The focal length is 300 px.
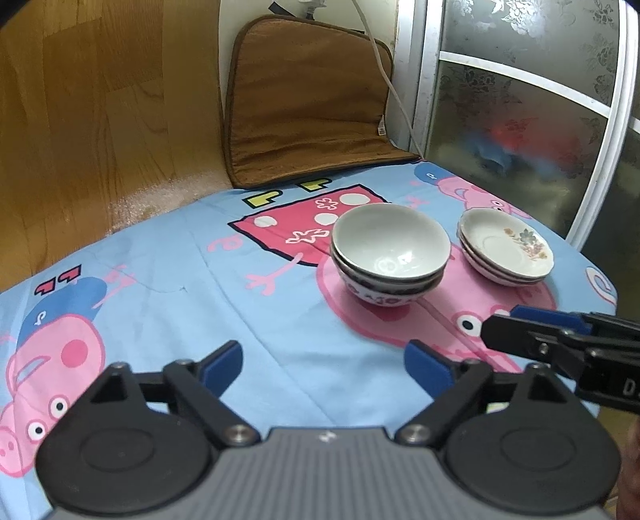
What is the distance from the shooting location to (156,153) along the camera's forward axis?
37.0 cm

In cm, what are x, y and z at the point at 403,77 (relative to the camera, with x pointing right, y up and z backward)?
(17.4, 45.5, -55.9)

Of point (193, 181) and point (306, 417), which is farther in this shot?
point (193, 181)

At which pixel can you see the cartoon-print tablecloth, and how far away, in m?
(168, 256), 0.287 m

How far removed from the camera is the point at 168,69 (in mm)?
304

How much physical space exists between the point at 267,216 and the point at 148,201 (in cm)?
20.2

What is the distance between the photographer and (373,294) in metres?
0.208

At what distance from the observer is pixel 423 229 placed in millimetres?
236

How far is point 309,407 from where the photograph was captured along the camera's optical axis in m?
0.174

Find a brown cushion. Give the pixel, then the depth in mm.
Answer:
(308, 104), 473 mm

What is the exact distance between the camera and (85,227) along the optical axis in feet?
1.045

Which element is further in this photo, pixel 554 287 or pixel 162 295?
pixel 554 287

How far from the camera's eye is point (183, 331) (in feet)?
0.694

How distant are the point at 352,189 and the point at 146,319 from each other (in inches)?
12.86

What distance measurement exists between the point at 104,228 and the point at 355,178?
393 mm

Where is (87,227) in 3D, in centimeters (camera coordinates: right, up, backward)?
(-34.6, 7.0, -32.0)

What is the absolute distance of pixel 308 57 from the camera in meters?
0.409

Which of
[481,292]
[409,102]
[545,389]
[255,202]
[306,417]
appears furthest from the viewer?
[409,102]

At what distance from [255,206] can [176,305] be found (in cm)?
19.1
